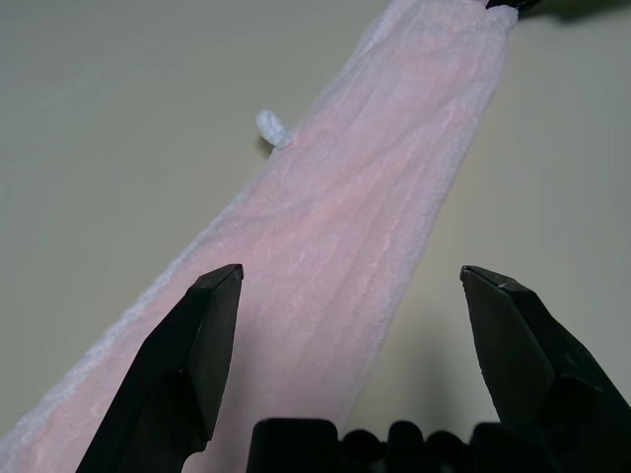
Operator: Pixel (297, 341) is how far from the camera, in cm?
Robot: Around 18.0 centimetres.
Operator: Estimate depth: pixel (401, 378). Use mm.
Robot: Around 164 millimetres.
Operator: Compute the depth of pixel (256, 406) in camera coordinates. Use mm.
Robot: Around 165 millimetres.
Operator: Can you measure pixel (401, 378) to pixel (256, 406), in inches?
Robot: Around 2.5 inches.
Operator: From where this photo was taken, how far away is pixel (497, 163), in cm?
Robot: Around 22.9 centimetres.
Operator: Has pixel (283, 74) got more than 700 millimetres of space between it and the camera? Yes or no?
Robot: No.
